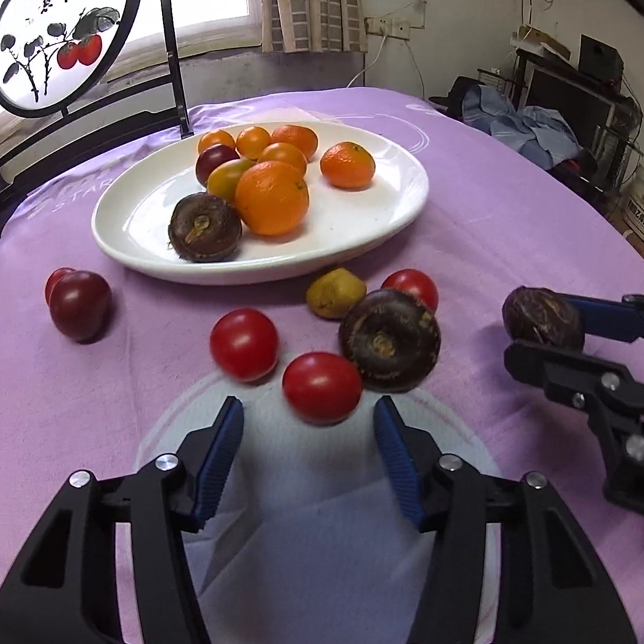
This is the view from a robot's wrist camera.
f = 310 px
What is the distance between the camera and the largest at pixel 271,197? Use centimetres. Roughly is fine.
16 centimetres, roughly.

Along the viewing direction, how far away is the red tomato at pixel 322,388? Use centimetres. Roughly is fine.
Approximately 11 centimetres.

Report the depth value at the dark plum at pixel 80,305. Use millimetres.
Close to 132 millimetres.

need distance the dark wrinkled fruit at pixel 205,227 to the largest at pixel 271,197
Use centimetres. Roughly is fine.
4 centimetres or so.

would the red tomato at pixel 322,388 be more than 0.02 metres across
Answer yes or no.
yes

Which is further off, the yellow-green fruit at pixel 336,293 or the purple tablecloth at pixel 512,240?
I'd go with the purple tablecloth.

